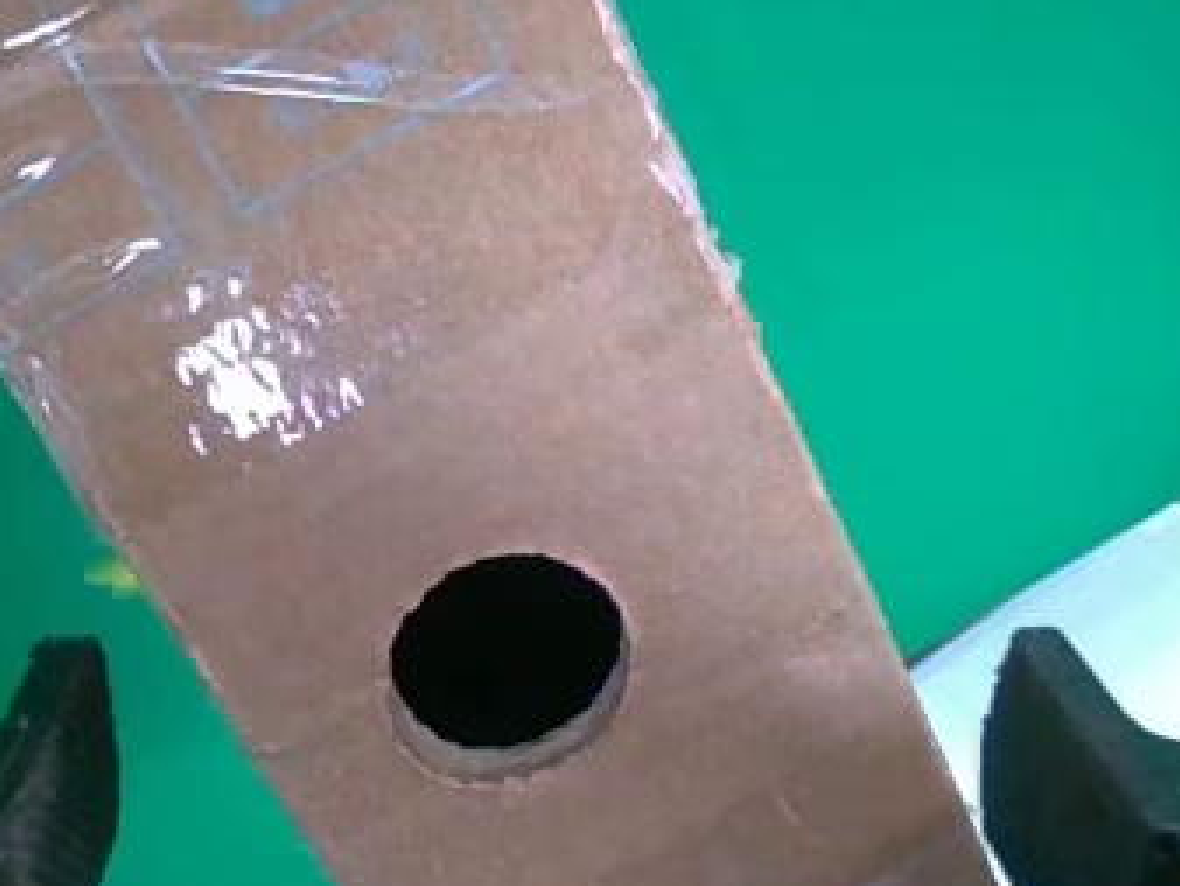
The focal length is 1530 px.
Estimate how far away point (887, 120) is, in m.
0.342
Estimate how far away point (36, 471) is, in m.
0.324
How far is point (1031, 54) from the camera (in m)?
0.344
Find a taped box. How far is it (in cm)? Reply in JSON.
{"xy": [194, 8], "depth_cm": 10.6}
